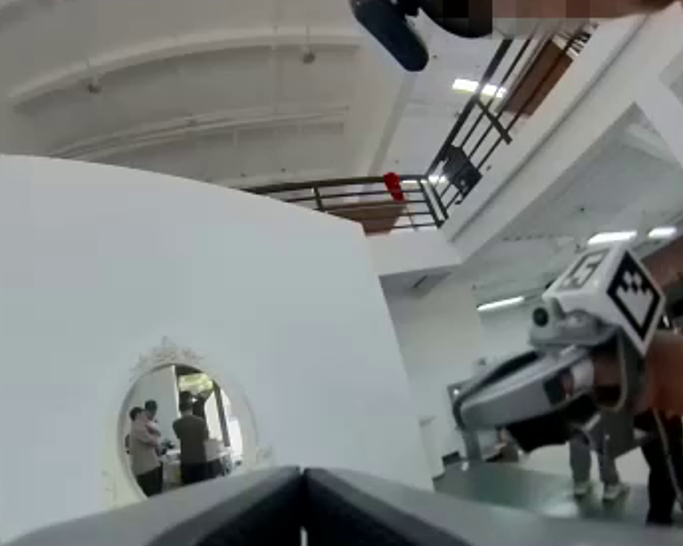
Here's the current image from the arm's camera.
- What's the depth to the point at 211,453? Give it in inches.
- 35 in
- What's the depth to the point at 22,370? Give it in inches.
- 31 in
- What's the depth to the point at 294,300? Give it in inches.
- 47 in
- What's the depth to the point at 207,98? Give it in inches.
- 156 in
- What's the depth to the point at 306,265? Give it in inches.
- 50 in
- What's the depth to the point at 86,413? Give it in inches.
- 31 in
